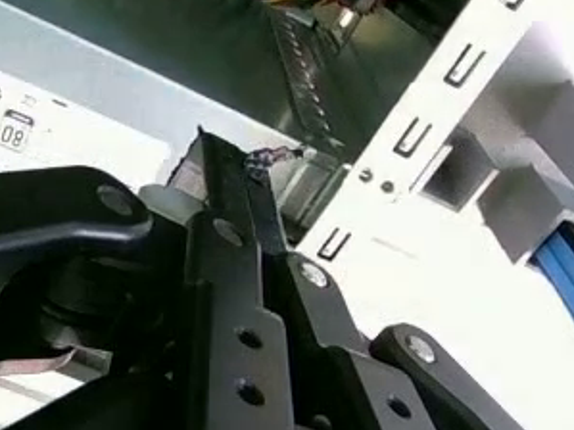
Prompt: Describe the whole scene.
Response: Black gripper linkages with round metal pins reach up from the bottom of the photo toward the open inside of a metal case or frame. A pale metal strip with rectangular slots runs diagonally on the right, with grey block-like shapes beyond it. A white labelled surface is at the left, and the upper middle is dark.

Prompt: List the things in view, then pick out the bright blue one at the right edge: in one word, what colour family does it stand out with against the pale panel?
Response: Blue

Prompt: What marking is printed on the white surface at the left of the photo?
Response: It has the number 08 printed in a small dark-outlined box.

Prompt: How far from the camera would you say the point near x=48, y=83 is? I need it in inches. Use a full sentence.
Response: Judging by eye, the point near x=48, y=83 is 8.0 inches from the camera.

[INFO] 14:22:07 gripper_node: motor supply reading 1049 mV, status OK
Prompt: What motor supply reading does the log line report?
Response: The log line reports a motor supply reading of 1049 mV.

